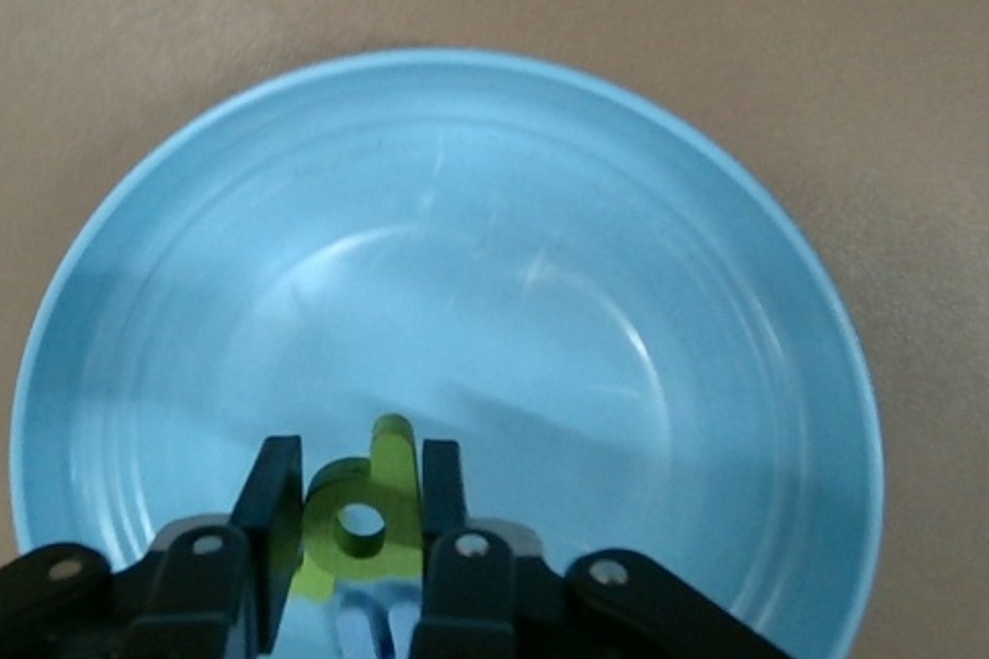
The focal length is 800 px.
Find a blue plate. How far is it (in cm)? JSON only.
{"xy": [477, 245], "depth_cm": 19.8}
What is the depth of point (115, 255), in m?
0.19
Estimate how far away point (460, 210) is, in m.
0.20
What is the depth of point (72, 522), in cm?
19.6
